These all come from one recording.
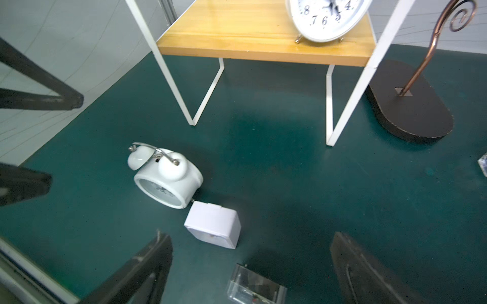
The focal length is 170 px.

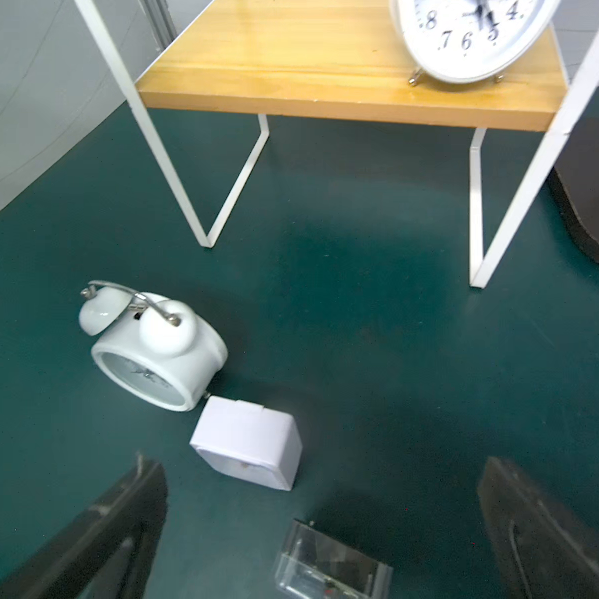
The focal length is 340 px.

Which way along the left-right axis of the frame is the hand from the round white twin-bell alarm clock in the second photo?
right
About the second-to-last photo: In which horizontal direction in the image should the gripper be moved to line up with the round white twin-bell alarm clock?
left
